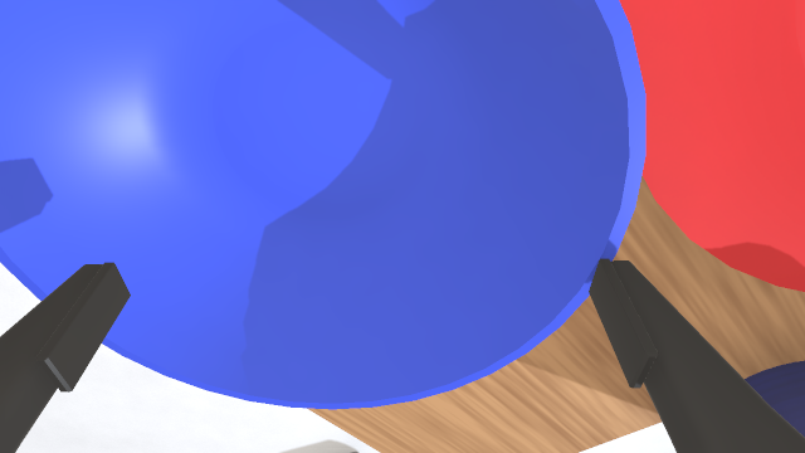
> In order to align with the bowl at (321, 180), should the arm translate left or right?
Left
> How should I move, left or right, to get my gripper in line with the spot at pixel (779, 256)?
Right
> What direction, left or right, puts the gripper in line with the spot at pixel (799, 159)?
Right
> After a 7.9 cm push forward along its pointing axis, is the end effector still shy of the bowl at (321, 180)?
Nope
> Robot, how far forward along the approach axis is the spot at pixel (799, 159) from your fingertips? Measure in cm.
3.4 cm
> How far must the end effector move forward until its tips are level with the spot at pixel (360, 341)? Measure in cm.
1.8 cm
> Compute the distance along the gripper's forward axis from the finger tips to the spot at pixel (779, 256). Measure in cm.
2.6 cm
